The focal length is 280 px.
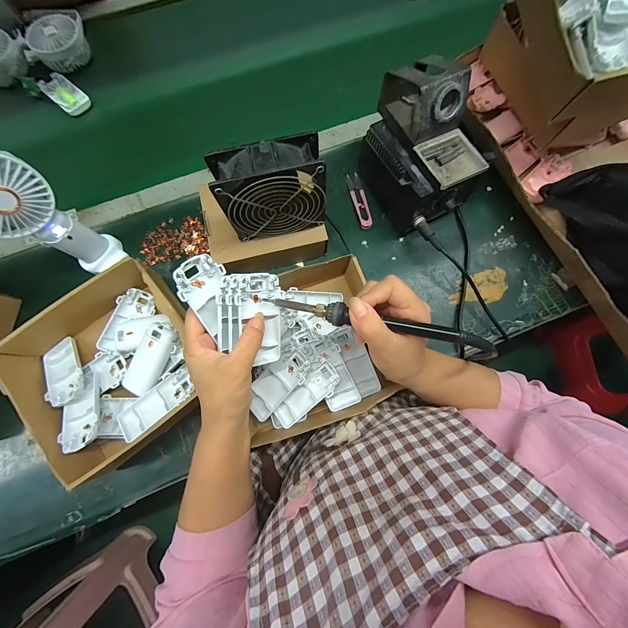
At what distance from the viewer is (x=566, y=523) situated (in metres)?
0.17

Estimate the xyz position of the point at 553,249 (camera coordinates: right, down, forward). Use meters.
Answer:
(0.376, -0.101, 0.440)

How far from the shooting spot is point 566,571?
0.15 metres

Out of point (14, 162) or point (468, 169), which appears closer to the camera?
point (14, 162)

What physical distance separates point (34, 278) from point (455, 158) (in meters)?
0.66

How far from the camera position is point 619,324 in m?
0.38

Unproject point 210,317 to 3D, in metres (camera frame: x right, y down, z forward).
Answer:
(-0.107, 0.004, 0.290)

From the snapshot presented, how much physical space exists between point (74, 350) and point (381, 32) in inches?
33.16

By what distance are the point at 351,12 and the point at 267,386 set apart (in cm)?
82.9

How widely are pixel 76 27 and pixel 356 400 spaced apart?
79.6 cm

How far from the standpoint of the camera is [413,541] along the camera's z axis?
0.19m

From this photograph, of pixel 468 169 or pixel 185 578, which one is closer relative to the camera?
pixel 185 578

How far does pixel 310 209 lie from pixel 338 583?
1.137ft

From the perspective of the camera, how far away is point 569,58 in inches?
12.49

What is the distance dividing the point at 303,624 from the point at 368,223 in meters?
0.44

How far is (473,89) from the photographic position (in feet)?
1.57

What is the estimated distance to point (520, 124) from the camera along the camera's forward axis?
459 mm

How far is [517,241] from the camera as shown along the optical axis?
0.45 metres

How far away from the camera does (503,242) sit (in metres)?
0.45

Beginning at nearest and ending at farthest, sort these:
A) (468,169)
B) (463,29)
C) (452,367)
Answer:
(452,367), (468,169), (463,29)

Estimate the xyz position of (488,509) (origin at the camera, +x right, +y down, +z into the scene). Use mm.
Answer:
(121, 136, 194)

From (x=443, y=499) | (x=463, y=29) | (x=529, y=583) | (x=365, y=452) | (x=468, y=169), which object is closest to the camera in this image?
(x=529, y=583)

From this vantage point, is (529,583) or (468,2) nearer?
(529,583)
